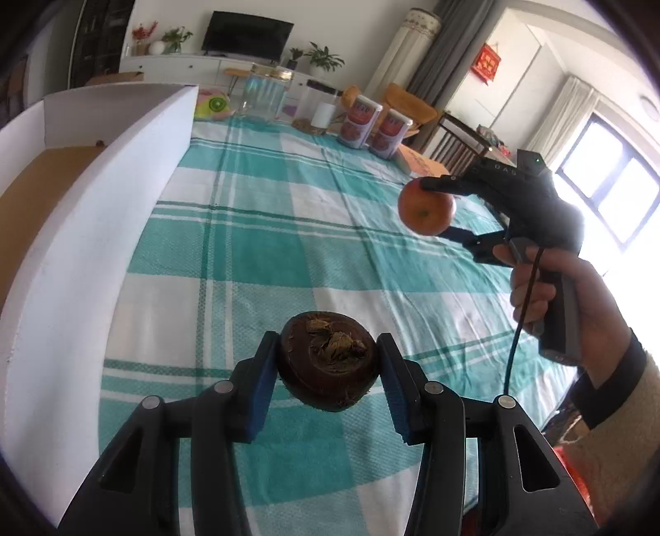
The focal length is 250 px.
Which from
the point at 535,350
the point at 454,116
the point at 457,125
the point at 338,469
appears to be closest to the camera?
the point at 338,469

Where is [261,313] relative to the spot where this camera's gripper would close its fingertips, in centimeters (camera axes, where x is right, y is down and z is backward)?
(-5.2, -0.2, -6.9)

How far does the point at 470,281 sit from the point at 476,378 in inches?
6.92

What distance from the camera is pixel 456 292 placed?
0.328 m

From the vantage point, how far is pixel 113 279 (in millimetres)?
139

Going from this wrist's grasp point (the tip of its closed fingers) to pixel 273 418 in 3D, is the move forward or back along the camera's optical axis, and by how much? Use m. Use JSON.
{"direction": "forward", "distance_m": 0.020}

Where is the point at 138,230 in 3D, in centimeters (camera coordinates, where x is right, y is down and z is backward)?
(-17.0, -3.9, -18.2)

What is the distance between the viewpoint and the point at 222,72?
178.5 centimetres

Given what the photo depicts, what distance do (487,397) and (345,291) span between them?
0.213m

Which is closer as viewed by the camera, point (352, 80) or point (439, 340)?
point (439, 340)

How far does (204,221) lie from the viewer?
0.234 meters

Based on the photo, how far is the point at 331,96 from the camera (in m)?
0.441

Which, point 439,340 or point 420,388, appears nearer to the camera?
point 420,388

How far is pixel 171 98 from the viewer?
184 mm

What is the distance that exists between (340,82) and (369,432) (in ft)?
10.097

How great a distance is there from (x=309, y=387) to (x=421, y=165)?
63.4 cm

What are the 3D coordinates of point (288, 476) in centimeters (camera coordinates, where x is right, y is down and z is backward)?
(-2.5, 13.3, -12.7)

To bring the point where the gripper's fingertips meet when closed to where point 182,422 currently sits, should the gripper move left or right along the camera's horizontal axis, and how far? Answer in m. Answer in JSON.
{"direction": "left", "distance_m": 0.045}

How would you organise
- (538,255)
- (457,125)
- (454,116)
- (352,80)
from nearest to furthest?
(538,255) → (457,125) → (454,116) → (352,80)

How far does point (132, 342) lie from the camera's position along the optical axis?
0.138 meters

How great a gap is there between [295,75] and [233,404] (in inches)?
113.25

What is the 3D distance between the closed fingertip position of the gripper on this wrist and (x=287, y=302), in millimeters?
92

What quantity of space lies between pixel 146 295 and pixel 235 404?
0.149 m

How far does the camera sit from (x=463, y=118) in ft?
6.660

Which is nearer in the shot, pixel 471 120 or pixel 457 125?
pixel 457 125

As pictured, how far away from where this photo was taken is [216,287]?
0.196 m

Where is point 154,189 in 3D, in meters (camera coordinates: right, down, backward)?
(-0.173, -0.083, -0.203)
